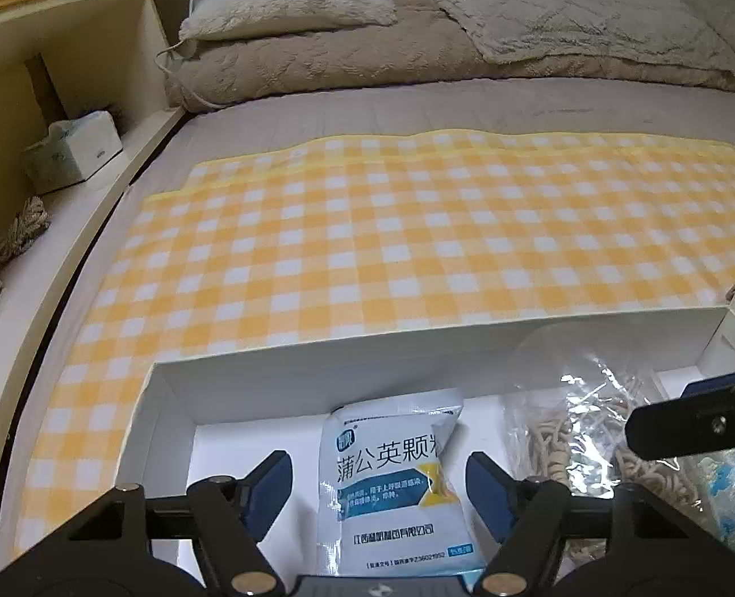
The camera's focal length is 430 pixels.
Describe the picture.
A black gripper reaches over an open white box holding a packet and a clear plastic bag, with a checked cloth spread on a bed behind it.
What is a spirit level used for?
A spirit level is used to check whether a surface is perfectly horizontal or vertical.
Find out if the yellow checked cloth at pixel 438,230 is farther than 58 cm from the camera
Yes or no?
No.
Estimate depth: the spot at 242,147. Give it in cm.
The spot at 242,147 appears at a camera distance of 50.0 cm.
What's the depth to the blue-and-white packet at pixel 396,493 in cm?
The depth of the blue-and-white packet at pixel 396,493 is 15.3 cm.
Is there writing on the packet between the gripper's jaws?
Yes, the packet has Chinese writing on it.
